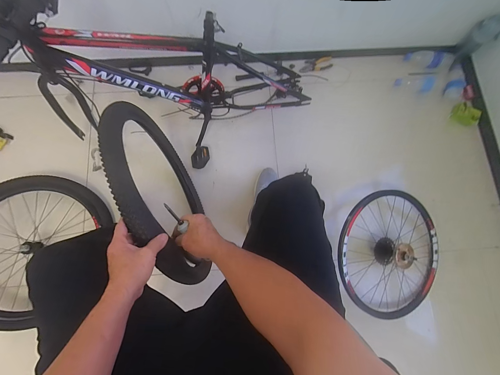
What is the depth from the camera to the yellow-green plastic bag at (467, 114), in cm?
99.6
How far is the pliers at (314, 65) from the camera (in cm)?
105.7
